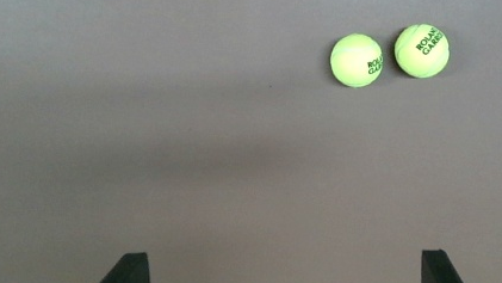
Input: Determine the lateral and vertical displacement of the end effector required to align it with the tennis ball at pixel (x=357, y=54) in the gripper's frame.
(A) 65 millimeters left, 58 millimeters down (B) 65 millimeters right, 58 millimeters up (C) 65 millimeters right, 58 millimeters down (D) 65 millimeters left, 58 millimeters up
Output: B
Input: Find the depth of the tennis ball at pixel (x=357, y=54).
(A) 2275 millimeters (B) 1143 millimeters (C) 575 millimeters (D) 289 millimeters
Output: C
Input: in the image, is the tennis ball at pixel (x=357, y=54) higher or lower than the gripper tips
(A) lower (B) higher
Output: B
